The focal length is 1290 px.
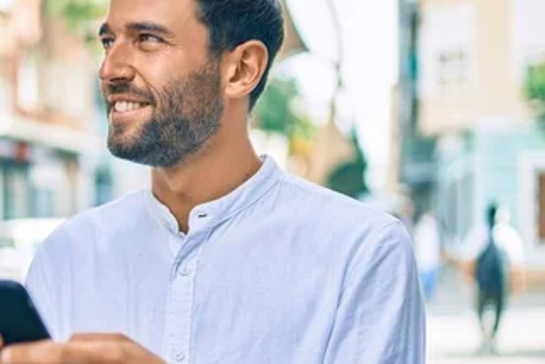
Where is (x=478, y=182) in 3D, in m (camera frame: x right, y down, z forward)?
(5.01, 0.01, 31.80)

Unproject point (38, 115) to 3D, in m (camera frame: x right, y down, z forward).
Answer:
(-7.42, -2.10, 40.68)

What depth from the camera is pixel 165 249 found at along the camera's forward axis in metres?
1.81

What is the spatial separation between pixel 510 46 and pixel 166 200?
30879 millimetres

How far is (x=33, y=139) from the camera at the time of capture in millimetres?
40326

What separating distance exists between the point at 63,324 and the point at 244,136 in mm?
385

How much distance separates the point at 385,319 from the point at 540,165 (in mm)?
30109

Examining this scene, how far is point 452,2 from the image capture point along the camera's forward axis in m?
33.6

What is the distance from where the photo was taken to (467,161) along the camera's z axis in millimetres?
35529

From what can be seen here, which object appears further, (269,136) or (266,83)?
(269,136)

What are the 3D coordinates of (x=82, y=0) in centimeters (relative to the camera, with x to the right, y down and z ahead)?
(-546, -519, 3702)

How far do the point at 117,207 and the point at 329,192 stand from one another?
1.07 feet

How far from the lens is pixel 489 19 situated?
3241 centimetres

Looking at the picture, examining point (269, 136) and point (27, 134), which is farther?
point (269, 136)

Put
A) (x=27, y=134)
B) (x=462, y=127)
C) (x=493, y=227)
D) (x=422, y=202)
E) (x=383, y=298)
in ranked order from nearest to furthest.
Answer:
(x=383, y=298) < (x=493, y=227) < (x=462, y=127) < (x=27, y=134) < (x=422, y=202)

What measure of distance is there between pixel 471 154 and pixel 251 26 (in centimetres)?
3279

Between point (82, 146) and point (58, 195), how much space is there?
199cm

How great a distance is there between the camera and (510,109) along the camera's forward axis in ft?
105

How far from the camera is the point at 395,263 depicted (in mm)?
1686

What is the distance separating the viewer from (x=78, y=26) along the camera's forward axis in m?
38.8

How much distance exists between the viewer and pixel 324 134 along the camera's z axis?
6.25 m

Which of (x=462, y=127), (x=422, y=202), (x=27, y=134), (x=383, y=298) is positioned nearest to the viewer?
(x=383, y=298)

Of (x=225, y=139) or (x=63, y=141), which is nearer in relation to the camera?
(x=225, y=139)
